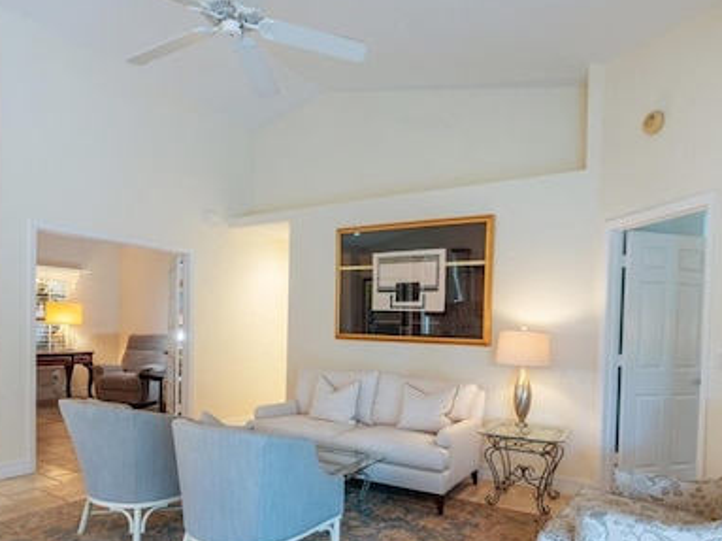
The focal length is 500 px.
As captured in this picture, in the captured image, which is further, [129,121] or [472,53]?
[129,121]

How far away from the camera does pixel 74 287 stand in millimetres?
7820

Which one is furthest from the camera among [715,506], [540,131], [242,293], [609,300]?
[242,293]

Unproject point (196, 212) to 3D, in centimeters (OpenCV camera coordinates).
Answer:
(-187, -64, 582)

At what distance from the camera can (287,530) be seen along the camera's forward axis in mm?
2316

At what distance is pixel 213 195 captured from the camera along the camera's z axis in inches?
237

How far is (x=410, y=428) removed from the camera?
155 inches

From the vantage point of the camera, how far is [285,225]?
19.3 ft

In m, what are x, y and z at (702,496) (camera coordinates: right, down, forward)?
(1.60, 1.07, 2.25)

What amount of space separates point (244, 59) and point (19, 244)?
8.86ft

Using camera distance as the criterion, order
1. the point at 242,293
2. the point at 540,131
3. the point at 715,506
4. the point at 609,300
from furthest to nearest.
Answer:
1. the point at 242,293
2. the point at 540,131
3. the point at 609,300
4. the point at 715,506

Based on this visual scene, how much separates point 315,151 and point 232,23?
3.48 meters

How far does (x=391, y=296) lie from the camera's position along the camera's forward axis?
16.1 feet

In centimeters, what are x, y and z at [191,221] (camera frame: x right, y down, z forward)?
(-192, -52, 575)

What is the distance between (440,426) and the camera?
383 centimetres

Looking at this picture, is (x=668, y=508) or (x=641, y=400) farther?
(x=641, y=400)

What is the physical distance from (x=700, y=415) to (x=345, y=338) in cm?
314

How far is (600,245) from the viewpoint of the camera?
12.8 ft

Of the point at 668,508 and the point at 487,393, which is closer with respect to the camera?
the point at 668,508

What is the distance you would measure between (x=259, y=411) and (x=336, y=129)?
3207mm

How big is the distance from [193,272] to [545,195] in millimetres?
3796

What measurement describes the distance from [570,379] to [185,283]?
4136 mm

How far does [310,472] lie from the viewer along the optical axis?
240 centimetres
